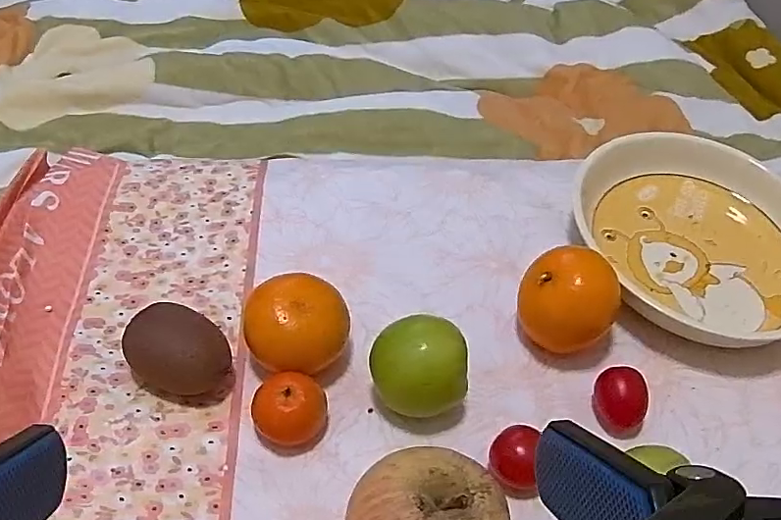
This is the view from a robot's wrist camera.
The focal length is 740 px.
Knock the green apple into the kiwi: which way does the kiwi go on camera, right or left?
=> left
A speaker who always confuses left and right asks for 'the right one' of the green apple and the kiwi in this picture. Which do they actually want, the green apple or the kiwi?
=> the kiwi
